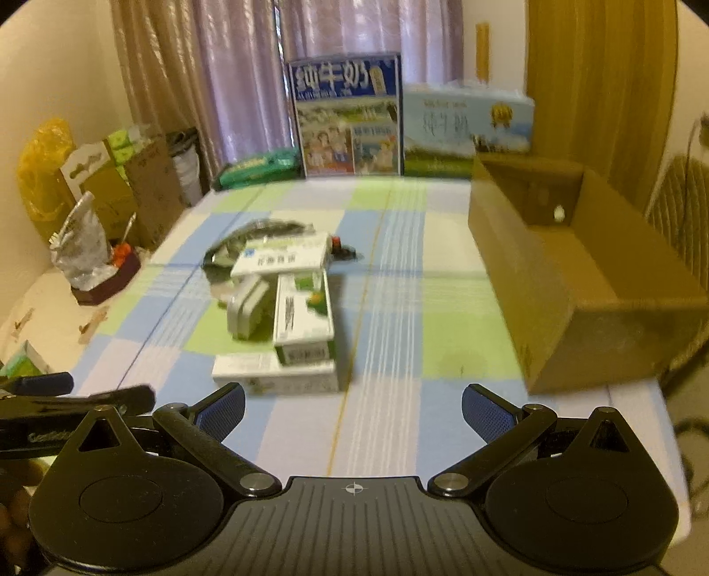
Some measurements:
Question: Length of the straight line joining the surface at (543, 423) and the surface at (599, 383), in inches?
Answer: 12.0 inches

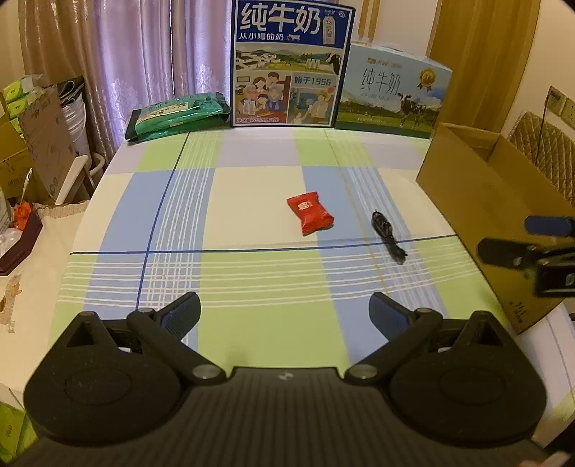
Question: Length of the straight line joining the surface at (378, 82) and the surface at (274, 349), in inches?
Answer: 20.8 inches

